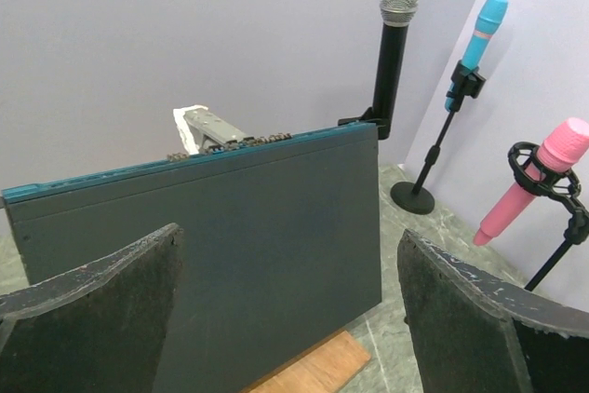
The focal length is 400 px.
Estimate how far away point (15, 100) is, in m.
0.533
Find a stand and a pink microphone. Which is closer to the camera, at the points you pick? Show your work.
Stand: pixel (413, 198), depth ~ 95.0 cm
Pink microphone: pixel (564, 146), depth ~ 46.9 cm
Compare the depths: 46.9 < 95.0
Closer: pink microphone
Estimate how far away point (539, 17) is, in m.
0.770
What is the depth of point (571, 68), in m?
0.739
